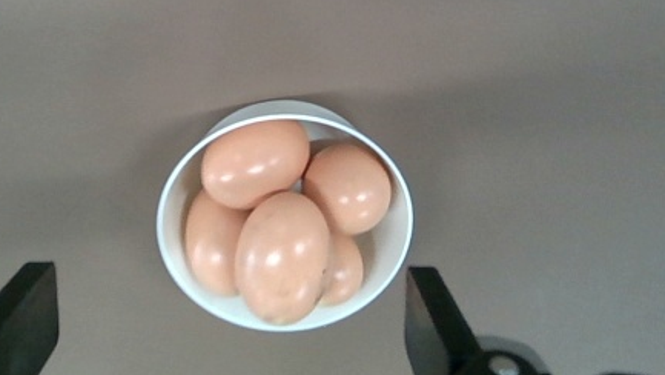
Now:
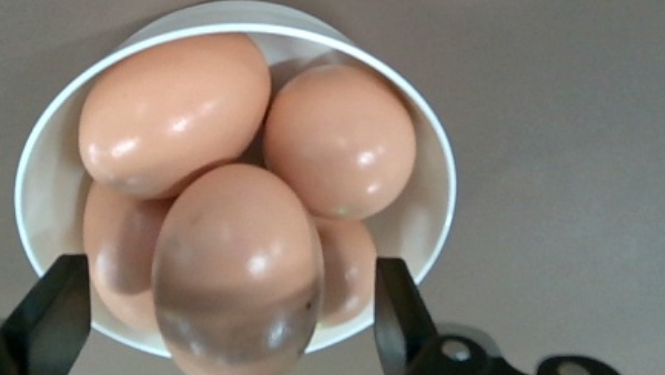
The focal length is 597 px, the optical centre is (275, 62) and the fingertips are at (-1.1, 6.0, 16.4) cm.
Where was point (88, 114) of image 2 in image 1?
[208, 158]
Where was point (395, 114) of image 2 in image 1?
[380, 174]
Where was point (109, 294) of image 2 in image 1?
[201, 268]
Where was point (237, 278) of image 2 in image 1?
[286, 255]
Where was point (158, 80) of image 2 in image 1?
[248, 143]
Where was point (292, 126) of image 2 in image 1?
[320, 175]
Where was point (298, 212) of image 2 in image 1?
[322, 222]
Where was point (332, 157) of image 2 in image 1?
[342, 194]
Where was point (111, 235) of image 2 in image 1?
[208, 230]
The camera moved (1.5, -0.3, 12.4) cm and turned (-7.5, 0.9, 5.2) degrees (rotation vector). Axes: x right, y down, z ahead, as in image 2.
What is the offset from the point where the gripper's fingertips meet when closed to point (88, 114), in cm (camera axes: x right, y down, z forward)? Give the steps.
In image 1: (208, 158)
Lens distortion: small
Without the rotation = (208, 158) rotated by (7.5, -0.9, -5.2) degrees = (205, 85)
Parallax in x = 205 - 88 = 117 px
Pixels from centre = 205 - 275 = -70 px
Depth = (focal length * move right - pixels from centre * move ahead) / parallax = (597 * 1.5 - (-70) * 12.4) / 117 = (895.5 - (-868)) / 117 = 1763.5 / 117 = 15.1 cm
Right of the camera = (x - centre x) * depth / focal length = (88 - 275) * 15.1 / 597 = -4.7 cm
Down from the camera = (y - centre y) * depth / focal length = (114 - 62) * 15.1 / 597 = 1.3 cm
From the fingertips = (right, down, depth) - fingertips = (-4.7, 1.3, 15.1) - (-1.1, 6.0, 16.4) = (-3.6, -4.7, -1.3) cm
Between the fingers? no
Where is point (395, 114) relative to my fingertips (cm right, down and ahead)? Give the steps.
In image 1: (380, 174)
Lens distortion: small
Without the rotation = (380, 174) rotated by (7.5, -0.9, -5.2) degrees = (375, 85)
Parallax in y = 85 - 114 = -29 px
Pixels from centre = 85 - 62 = 23 px
Depth = (focal length * move down - pixels from centre * move ahead) / parallax = (597 * (-0.3) - 23 * 12.4) / (-29) = (-179.1 - 285.2) / (-29) = -464.3 / (-29) = 16.0 cm
Right of the camera = (x - centre x) * depth / focal length = (395 - 275) * 16.0 / 597 = 3.2 cm
Down from the camera = (y - centre y) * depth / focal length = (114 - 62) * 16.0 / 597 = 1.4 cm
From the fingertips = (right, down, depth) - fingertips = (3.2, 1.4, 16.0) - (-1.1, 6.0, 16.4) = (4.3, -4.6, -0.4) cm
Between the fingers? no
